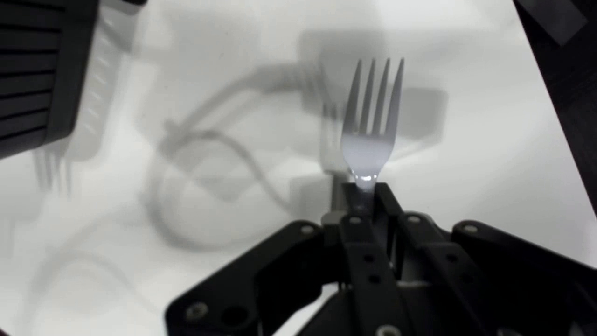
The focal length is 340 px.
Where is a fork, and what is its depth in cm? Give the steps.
Position in the image: (367, 140)
Opposite edges: (342, 130), (395, 137)
Size in the image = sqrt((395 - 342)^2 + (137 - 130)^2) = 53 px
Actual size: about 2.8 cm
Depth = focal length * actual size / size in the image = 340 * 2.8 / 53 = 18.0 cm
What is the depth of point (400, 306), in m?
0.08
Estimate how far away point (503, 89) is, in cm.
18.8
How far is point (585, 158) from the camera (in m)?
0.86
